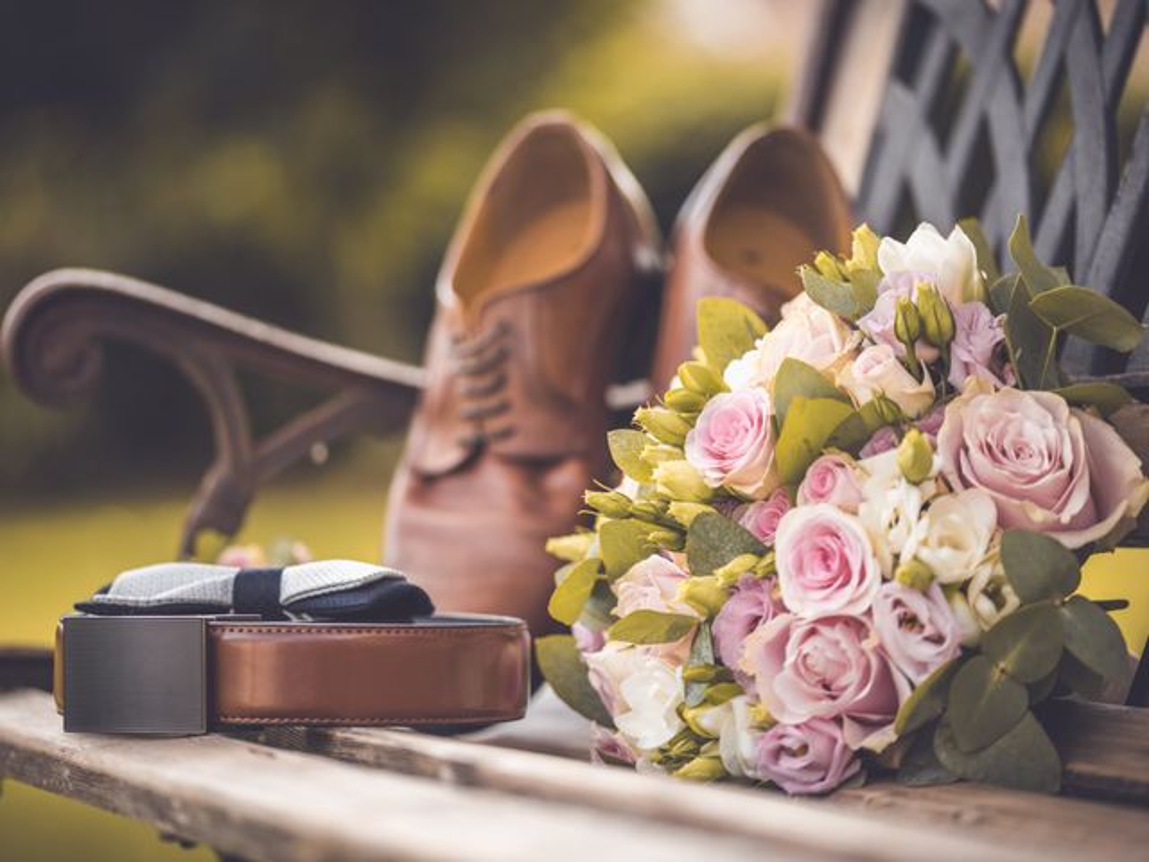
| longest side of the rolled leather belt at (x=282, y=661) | 147 mm |
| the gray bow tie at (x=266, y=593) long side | 113 mm |
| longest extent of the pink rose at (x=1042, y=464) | 63 mm |
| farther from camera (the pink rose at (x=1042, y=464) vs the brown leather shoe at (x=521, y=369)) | The brown leather shoe |
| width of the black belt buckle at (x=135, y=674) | 45 mm |
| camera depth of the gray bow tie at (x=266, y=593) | 673 mm |
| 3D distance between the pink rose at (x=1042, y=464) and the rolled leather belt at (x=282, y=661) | 238 mm |
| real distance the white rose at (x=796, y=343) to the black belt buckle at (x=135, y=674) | 231 mm |
